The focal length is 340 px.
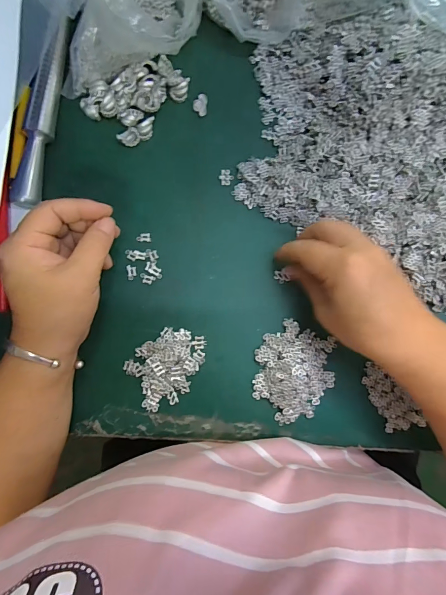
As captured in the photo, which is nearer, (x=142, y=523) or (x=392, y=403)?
(x=142, y=523)

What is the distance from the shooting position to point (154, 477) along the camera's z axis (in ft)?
0.658

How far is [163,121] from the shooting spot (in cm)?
30.6

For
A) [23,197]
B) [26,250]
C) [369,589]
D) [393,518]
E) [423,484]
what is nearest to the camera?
[369,589]

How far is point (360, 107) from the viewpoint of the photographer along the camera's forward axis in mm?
298

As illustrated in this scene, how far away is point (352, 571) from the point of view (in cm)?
17.0

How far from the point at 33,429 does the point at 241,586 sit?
17.0cm

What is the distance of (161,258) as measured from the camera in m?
0.300

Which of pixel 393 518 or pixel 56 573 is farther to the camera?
pixel 393 518

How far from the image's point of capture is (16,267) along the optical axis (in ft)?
0.723

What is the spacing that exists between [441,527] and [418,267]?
200 millimetres

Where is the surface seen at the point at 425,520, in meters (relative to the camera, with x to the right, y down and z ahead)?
(0.111, 0.122, 0.189)

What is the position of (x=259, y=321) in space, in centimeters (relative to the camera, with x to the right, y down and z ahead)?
(3.2, 2.2, 30.5)

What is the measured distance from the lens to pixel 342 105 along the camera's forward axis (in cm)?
30.2

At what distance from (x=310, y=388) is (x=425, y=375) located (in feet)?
0.321

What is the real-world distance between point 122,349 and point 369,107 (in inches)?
11.67

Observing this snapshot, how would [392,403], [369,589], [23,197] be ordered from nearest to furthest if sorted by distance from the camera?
1. [369,589]
2. [23,197]
3. [392,403]

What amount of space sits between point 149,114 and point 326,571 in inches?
13.41

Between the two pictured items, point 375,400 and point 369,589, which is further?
point 375,400

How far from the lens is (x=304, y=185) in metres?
0.299

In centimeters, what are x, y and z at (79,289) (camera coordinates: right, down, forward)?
(-9.7, -0.5, 23.2)

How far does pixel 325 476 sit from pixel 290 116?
0.299m

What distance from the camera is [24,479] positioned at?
242 millimetres
